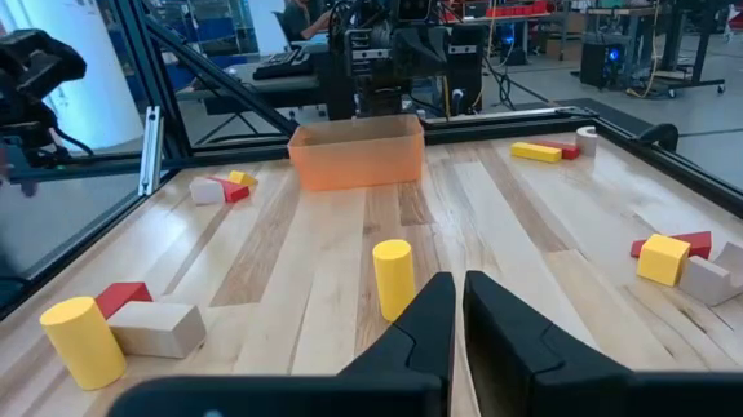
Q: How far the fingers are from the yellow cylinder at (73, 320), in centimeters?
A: 28.8 cm
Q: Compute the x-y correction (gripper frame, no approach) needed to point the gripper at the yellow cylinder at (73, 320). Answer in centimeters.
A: left: 23.5 cm, down: 10.0 cm
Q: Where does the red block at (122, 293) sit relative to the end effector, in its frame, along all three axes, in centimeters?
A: left: 25.5 cm, down: 12.1 cm, forward: 20.3 cm
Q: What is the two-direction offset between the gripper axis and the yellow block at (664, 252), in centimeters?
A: right: 19.5 cm, down: 9.1 cm
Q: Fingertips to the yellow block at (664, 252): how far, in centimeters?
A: 30.8 cm
